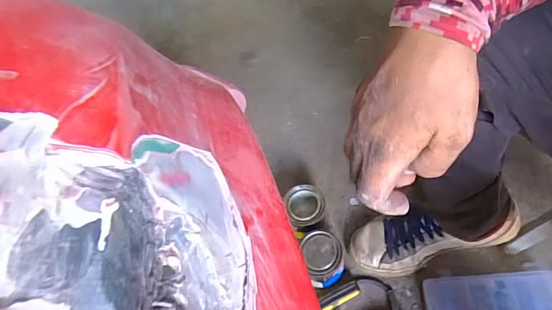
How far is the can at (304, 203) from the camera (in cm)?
69.8
